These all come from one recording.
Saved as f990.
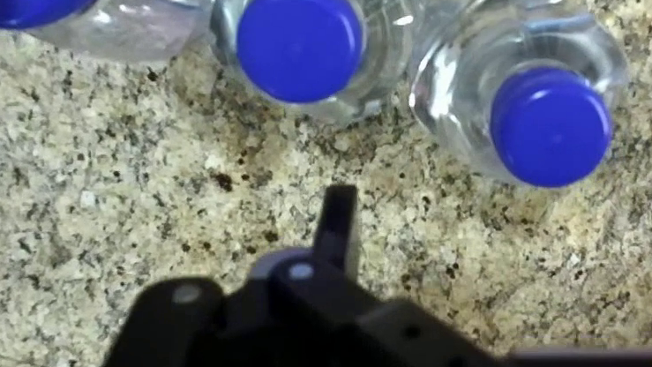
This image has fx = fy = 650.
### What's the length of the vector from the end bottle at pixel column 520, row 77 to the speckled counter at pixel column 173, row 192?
25.4 cm.

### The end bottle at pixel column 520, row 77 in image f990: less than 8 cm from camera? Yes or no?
No.

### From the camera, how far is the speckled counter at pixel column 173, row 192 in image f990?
37.5 cm.

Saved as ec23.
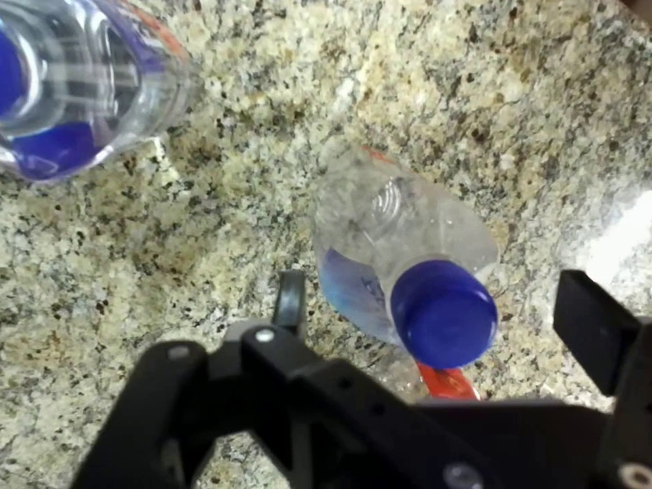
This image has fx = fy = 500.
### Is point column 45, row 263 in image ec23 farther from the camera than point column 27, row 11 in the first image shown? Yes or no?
Yes.

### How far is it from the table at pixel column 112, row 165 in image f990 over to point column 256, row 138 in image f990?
8.1 cm.

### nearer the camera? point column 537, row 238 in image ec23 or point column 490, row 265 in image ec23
Point column 490, row 265 in image ec23.

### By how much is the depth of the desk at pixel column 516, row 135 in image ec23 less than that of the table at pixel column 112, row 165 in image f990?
6.1 cm.

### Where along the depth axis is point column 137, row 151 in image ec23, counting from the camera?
29.7 cm.

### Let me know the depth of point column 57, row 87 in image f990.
35.8 cm.

